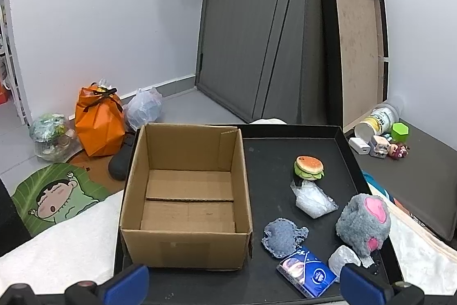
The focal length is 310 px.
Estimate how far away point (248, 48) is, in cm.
127.1
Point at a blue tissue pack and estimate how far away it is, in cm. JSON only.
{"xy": [305, 273], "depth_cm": 40.3}
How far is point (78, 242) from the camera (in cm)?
39.5
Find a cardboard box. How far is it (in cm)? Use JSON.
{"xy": [186, 202], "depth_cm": 47.3}
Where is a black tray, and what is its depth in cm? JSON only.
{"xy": [330, 301], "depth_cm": 39.4}
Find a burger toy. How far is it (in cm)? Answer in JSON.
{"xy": [308, 167], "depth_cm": 51.4}
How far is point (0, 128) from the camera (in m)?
1.18
